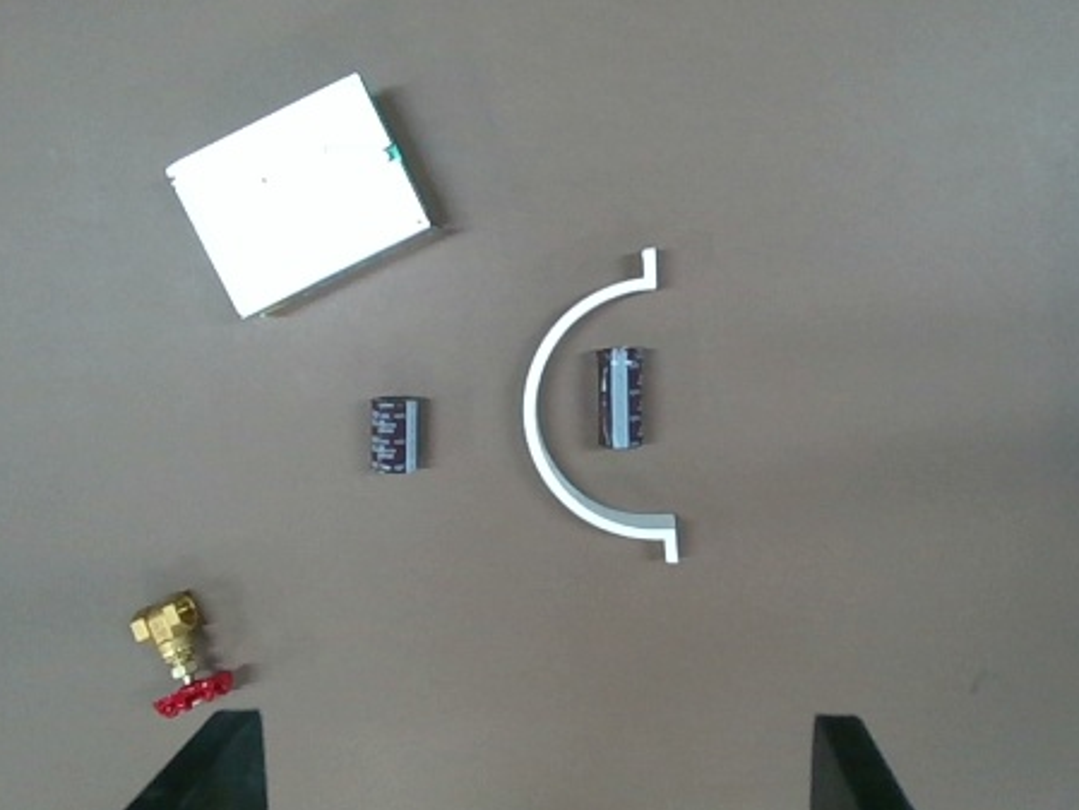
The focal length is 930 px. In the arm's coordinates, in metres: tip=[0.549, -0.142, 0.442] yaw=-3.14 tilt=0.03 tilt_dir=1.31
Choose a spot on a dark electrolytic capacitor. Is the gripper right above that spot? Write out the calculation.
Dark electrolytic capacitor: at (618, 361)
Going straight down, the gripper lands at: (586, 429)
Error right in the image ≈ 0.021 m
Error up in the image ≈ 0.046 m
Image right, in the arm's axes = (cos(yaw), sin(yaw)) = (cos(-3.14), sin(-3.14)) = (-1.000, -0.002)
Image up, in the arm's axes = (-sin(yaw), cos(yaw)) = (0.002, -1.000)
Move = error right * image right + error up * image up = 0.021 * (-1.000, -0.002) + 0.046 * (0.002, -1.000) = (-0.021, -0.046) m
New position = tip + move = (0.549, -0.142) + (-0.021, -0.046) = (0.528, -0.188) m
Distance to move = sqrt((-0.021)^2 + (-0.046)^2) = 0.051 m
Lined up (within 0.02 m)? 0.051 >= 0.02, so no
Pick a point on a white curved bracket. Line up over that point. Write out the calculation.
White curved bracket: at (645, 525)
Going straight down, the gripper lands at: (586, 429)
Error right in the image ≈ 0.037 m
Error up in the image ≈ -0.061 m
Image right, in the arm's axes = (cos(yaw), sin(yaw)) = (cos(-3.14), sin(-3.14)) = (-1.000, -0.002)
Image up, in the arm's axes = (-sin(yaw), cos(yaw)) = (0.002, -1.000)
Move = error right * image right + error up * image up = 0.037 * (-1.000, -0.002) + (-0.061) * (0.002, -1.000) = (-0.037, 0.061) m
New position = tip + move = (0.549, -0.142) + (-0.037, 0.061) = (0.512, -0.081) m
Distance to move = sqrt((-0.037)^2 + 0.061^2) = 0.071 m
Lined up to begin with (within 0.02 m)? 0.071 >= 0.02, so no
